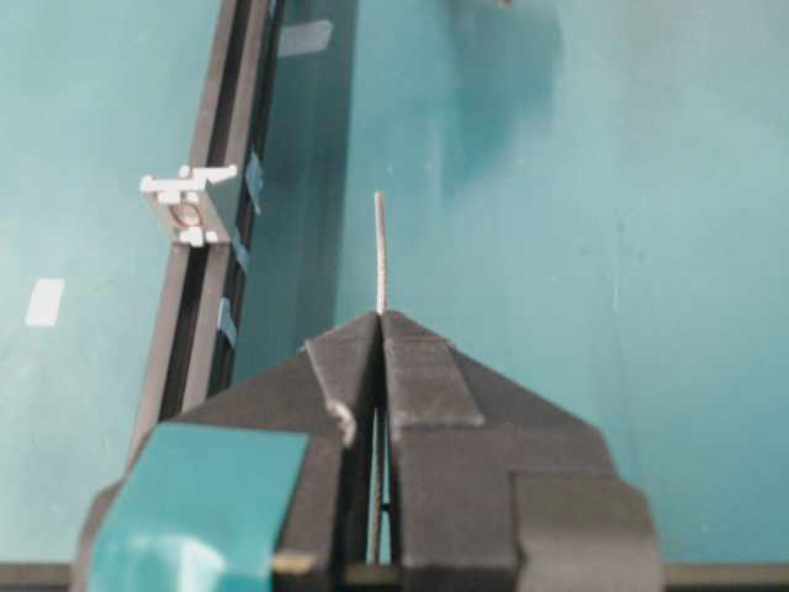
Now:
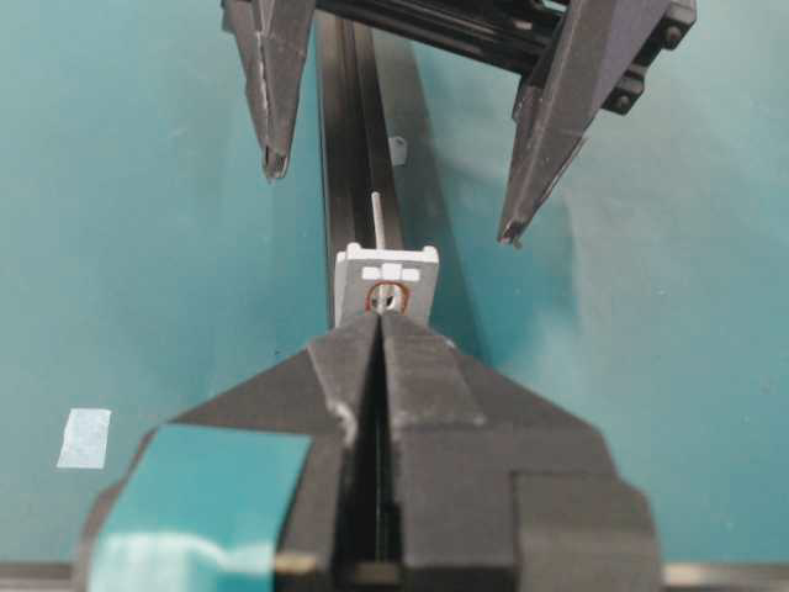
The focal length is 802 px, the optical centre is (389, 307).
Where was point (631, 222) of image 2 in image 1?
[523, 108]
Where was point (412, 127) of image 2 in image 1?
[347, 19]
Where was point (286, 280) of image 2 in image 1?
hidden
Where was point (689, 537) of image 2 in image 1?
hidden
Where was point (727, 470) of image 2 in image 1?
[514, 347]
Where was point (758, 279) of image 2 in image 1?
[627, 163]
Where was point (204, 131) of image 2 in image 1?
[166, 42]
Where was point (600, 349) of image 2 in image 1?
[444, 240]
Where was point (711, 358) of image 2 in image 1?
[544, 246]
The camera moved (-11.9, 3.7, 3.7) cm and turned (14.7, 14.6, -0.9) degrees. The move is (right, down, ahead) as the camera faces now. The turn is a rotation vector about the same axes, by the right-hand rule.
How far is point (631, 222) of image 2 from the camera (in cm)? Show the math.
Same point in image 1: (523, 108)
Lens distortion: small
Corrected for the turn = (523, 108) rotated by (-14.7, -14.6, 0.9) degrees = (317, 320)
Parallax in x = 317 - 631 = -314 px
Pixels from centre = 317 - 389 = -72 px
Depth = (focal length * move right - pixels from centre * move ahead) / parallax = (802 * (-11.9) - (-72) * 3.7) / (-314) = (-9543.8 - (-266.4)) / (-314) = -9277.4 / (-314) = 29.5 cm
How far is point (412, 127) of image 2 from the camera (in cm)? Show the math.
Same point in image 1: (347, 19)
Lens distortion: small
Corrected for the turn = (347, 19) rotated by (-14.7, -14.6, 0.9) degrees = (145, 227)
Parallax in x = 145 - 412 = -267 px
Pixels from centre = 145 - 389 = -244 px
Depth = (focal length * move right - pixels from centre * move ahead) / parallax = (802 * (-11.9) - (-244) * 3.7) / (-267) = (-9543.8 - (-902.8)) / (-267) = -8641 / (-267) = 32.4 cm
